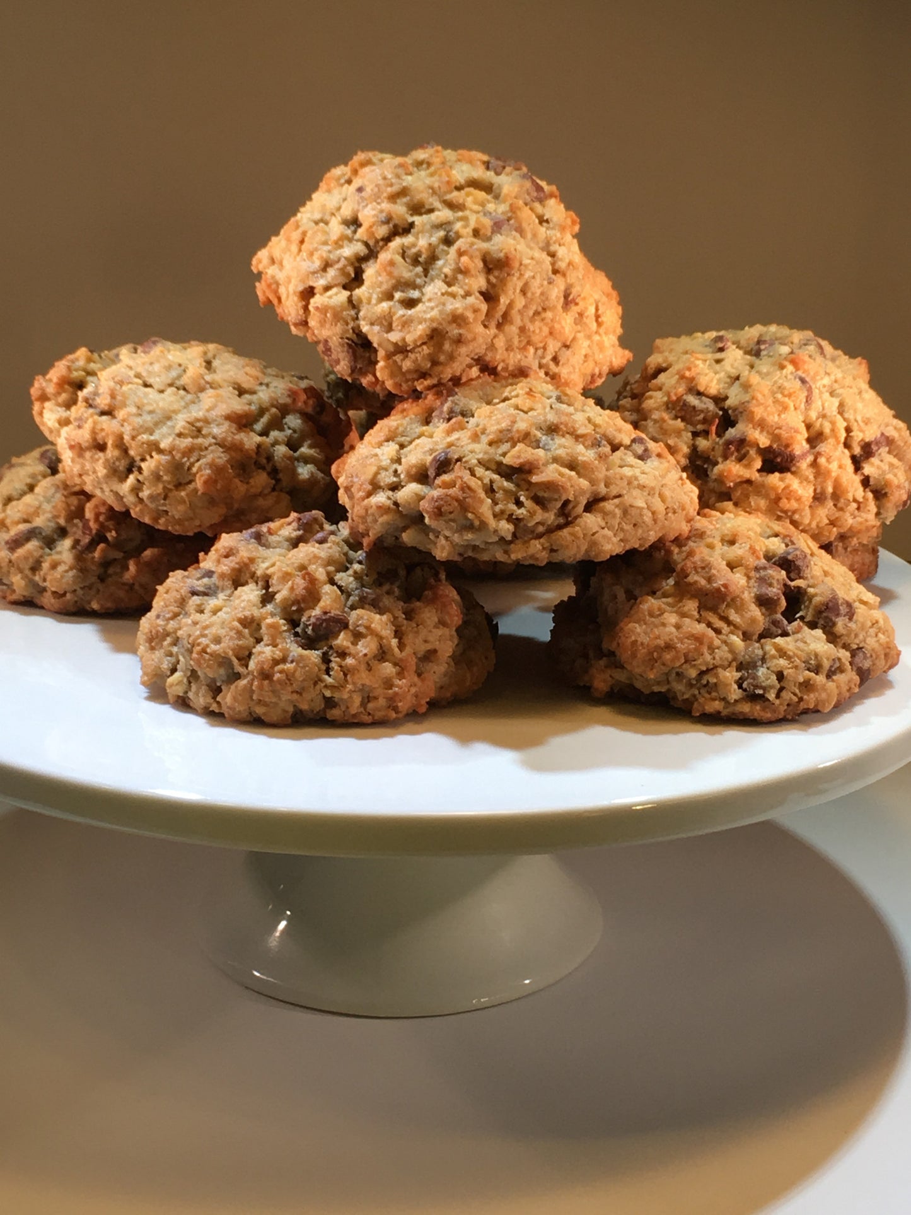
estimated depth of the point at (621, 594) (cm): 45.5
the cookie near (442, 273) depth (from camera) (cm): 44.5
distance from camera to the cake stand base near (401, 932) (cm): 50.6
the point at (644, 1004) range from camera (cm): 50.3
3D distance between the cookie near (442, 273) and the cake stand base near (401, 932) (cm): 17.2
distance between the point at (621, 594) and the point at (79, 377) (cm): 15.5
